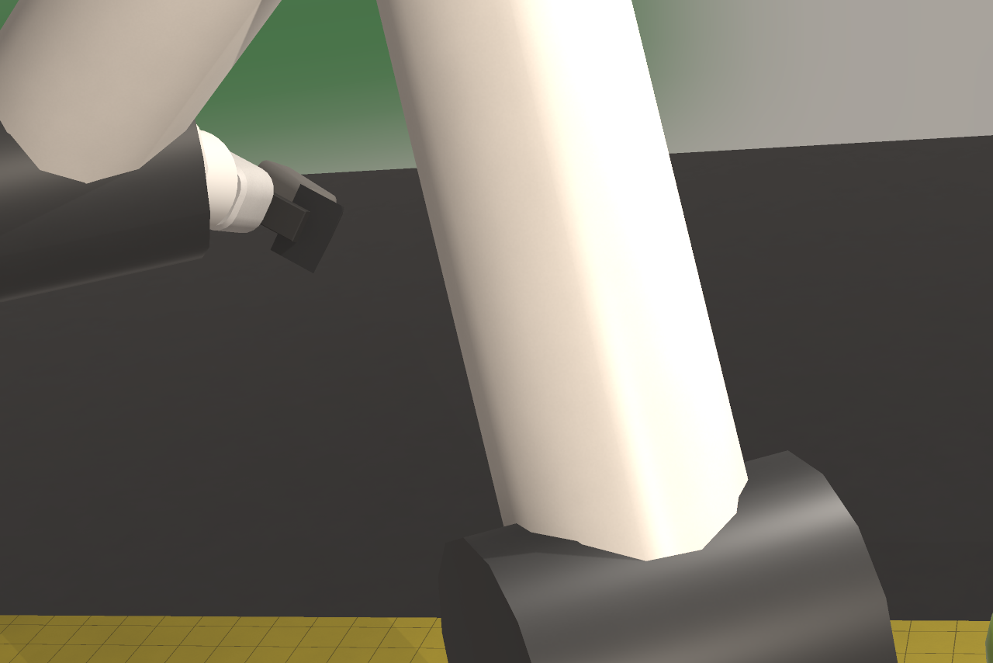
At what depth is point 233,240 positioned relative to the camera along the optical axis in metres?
5.330

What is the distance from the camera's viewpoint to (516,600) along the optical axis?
634 millimetres

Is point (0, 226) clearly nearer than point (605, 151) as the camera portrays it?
No

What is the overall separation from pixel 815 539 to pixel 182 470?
329.3cm

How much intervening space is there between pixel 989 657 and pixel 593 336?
0.399m

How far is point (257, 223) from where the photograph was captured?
1.009 metres

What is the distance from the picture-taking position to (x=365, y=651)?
1.137 meters

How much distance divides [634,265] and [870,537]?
266.6cm

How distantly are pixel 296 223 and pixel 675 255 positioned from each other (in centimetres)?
37.4

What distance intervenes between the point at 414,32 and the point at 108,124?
182mm

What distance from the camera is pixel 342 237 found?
5.229 meters

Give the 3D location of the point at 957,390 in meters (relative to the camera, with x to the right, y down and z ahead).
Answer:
(0.816, 0.105, 3.766)

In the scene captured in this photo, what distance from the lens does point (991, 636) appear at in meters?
0.963

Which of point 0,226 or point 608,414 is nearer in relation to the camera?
point 608,414

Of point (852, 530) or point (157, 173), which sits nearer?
point (852, 530)

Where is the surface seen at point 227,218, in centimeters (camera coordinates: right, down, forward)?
(-12.4, -5.2, 98.4)

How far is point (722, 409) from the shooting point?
2.207ft

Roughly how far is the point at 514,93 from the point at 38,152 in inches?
9.48

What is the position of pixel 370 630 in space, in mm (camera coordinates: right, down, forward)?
(-69, 163, 1161)

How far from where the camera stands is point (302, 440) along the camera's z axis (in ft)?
12.930

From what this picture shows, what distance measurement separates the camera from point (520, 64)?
0.649 m
